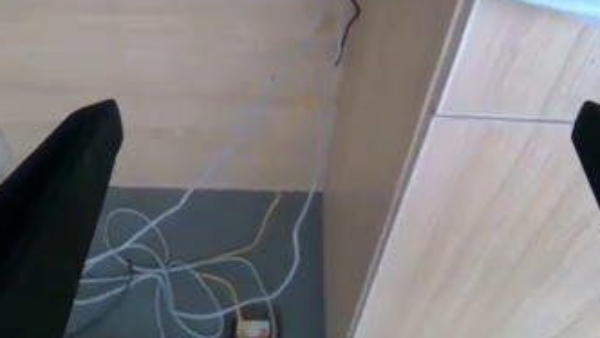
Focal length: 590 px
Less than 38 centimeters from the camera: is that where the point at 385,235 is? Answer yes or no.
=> No.
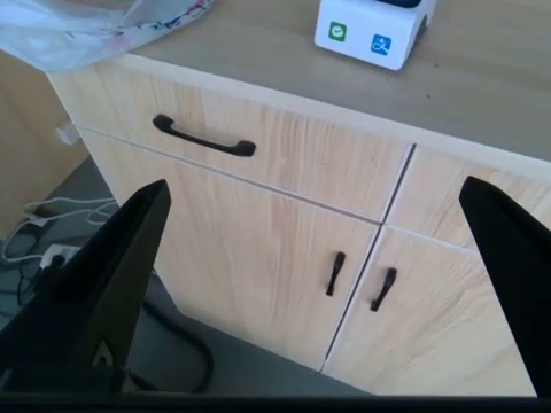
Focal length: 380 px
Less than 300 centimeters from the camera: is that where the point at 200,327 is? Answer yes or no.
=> Yes.
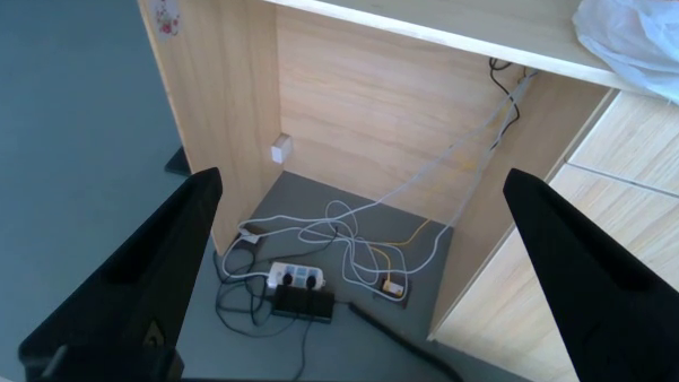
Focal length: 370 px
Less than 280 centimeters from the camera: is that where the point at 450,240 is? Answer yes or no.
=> Yes.
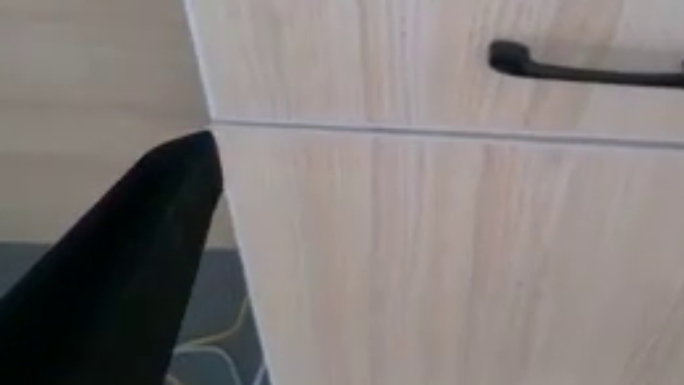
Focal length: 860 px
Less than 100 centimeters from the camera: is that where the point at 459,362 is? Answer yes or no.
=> Yes.
